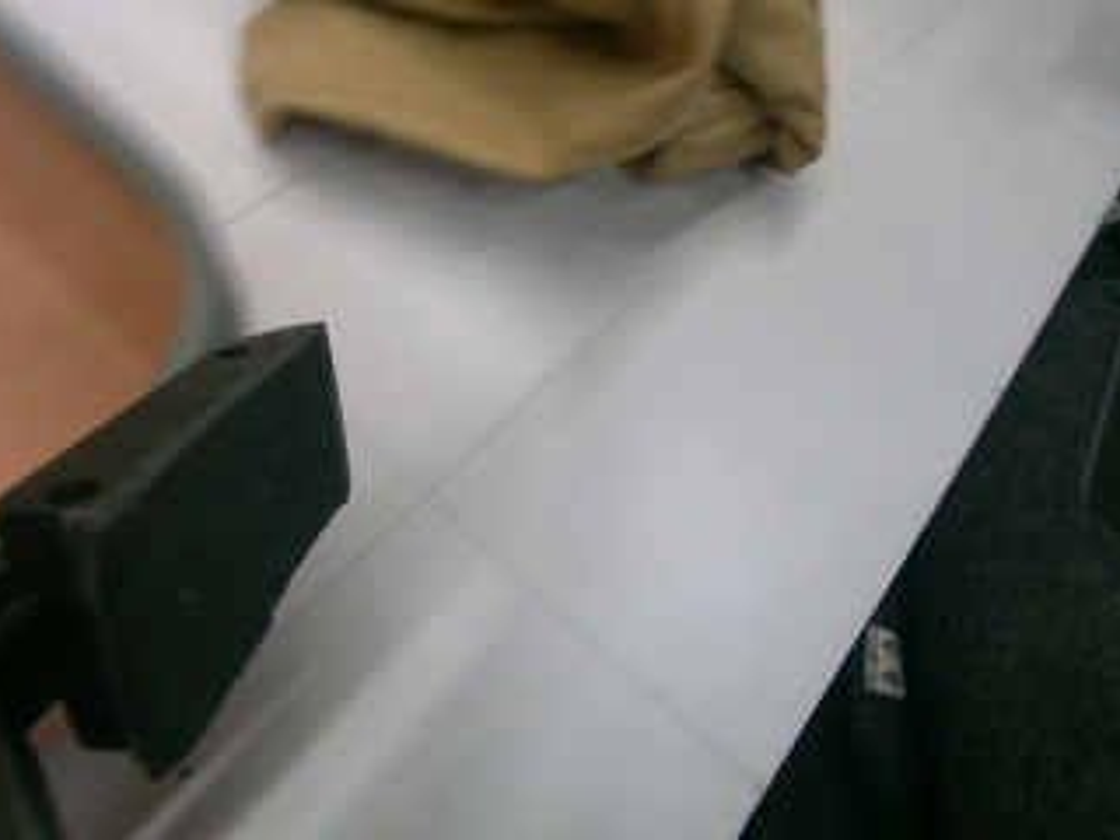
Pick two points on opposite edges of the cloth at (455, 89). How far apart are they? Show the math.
True span ≈ 16.7 cm
Edges: (246, 89), (824, 89)
Apparent span = 824 − 246 = 578 px
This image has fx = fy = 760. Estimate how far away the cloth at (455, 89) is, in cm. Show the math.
Depth = focal length × true span ÷ apparent span = 760 × 16.7 ÷ 578 = 22.0 cm
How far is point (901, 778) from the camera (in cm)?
23.5
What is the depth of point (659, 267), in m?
0.239
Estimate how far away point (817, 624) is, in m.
0.203
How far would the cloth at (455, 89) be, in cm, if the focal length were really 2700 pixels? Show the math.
Depth = focal length × true span ÷ apparent span = 2700 × 16.7 ÷ 578 = 78.0 cm
